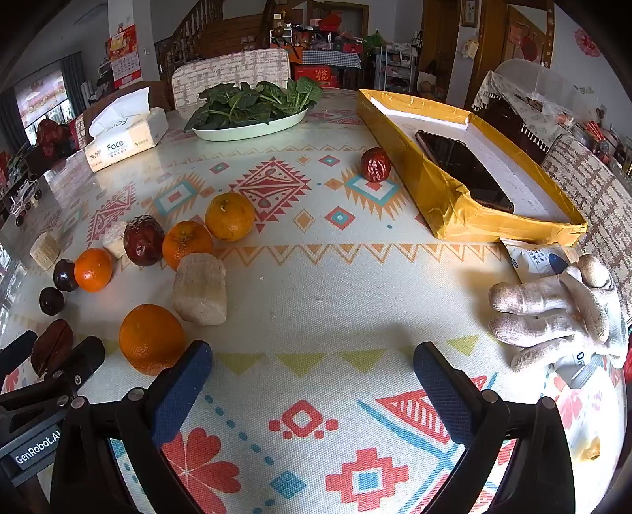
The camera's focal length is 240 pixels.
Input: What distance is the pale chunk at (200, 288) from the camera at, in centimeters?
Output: 10.6
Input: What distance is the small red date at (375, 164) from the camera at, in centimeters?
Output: 18.4
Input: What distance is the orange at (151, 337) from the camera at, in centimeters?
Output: 8.9
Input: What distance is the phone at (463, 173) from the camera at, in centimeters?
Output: 20.1
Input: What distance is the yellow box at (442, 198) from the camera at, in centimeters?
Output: 14.2
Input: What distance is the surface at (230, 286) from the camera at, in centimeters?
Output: 13.8
